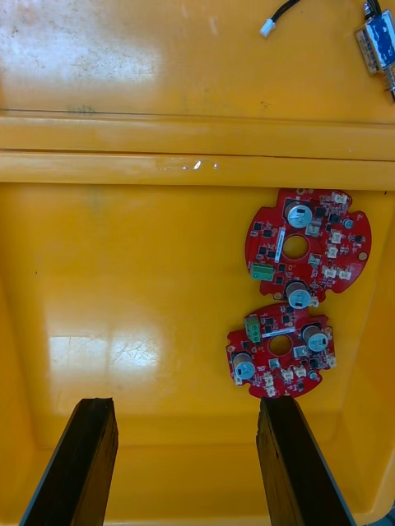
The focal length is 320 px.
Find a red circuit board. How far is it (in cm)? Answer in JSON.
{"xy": [299, 370], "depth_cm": 27.8}
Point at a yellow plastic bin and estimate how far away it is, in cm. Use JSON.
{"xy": [137, 269], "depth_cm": 25.4}
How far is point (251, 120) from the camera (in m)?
0.217
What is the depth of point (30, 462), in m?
0.309
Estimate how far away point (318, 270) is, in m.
0.246
